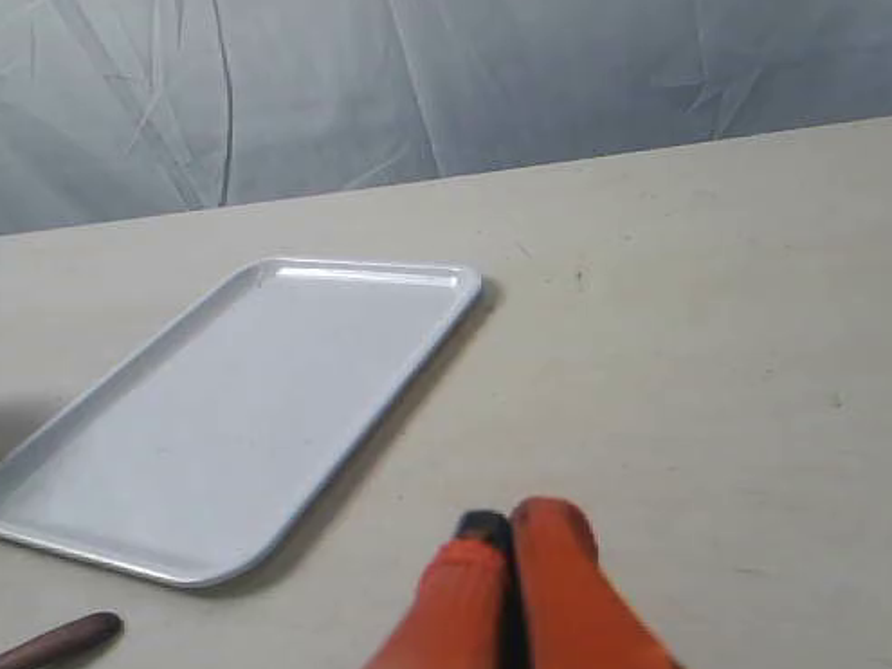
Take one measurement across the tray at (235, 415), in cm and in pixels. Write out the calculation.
Real size ≈ 25.9 cm
Edge pixels: (72, 557), (436, 266)
Size in pixels = √((436 − 72)² + (557 − 266)²) = 466 px
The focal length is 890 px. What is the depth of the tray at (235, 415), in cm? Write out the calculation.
Distance from the camera = focal length × real size ÷ size in pixels = 890 × 25.9 ÷ 466 = 49.5 cm
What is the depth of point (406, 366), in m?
0.472
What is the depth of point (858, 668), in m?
0.290
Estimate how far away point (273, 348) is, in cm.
52.9
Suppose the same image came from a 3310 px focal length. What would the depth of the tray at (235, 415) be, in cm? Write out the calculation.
Distance from the camera = focal length × real size ÷ size in pixels = 3310 × 25.9 ÷ 466 = 184.0 cm
